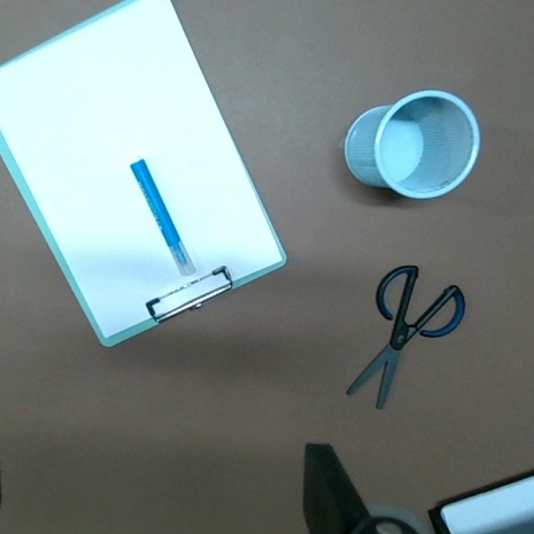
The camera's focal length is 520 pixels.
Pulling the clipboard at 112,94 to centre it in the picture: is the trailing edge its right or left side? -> left
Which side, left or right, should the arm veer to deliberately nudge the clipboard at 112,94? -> left
